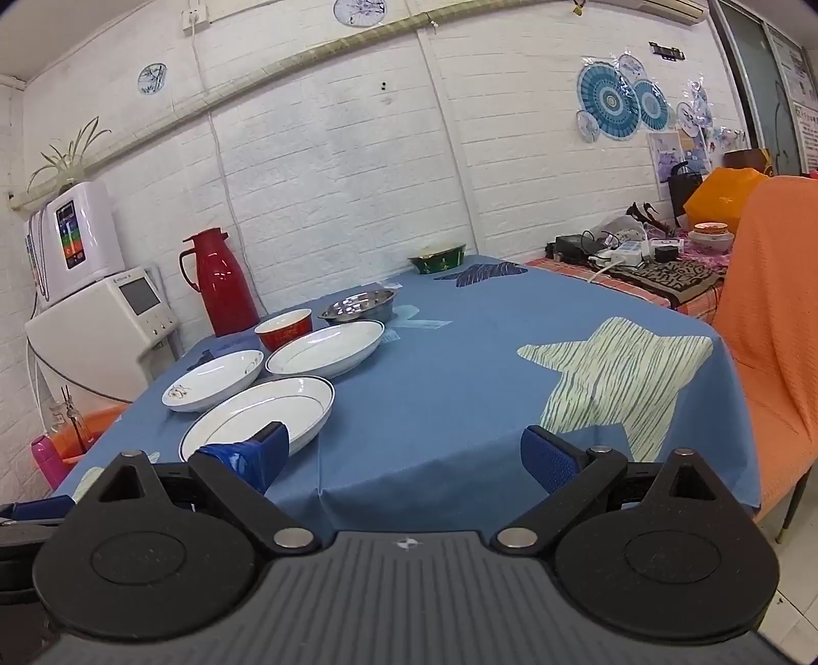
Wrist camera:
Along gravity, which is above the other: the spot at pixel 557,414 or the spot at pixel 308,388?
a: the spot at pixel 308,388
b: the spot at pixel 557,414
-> a: the spot at pixel 308,388
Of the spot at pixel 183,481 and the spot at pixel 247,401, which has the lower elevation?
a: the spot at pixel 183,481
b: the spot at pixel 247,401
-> b: the spot at pixel 247,401
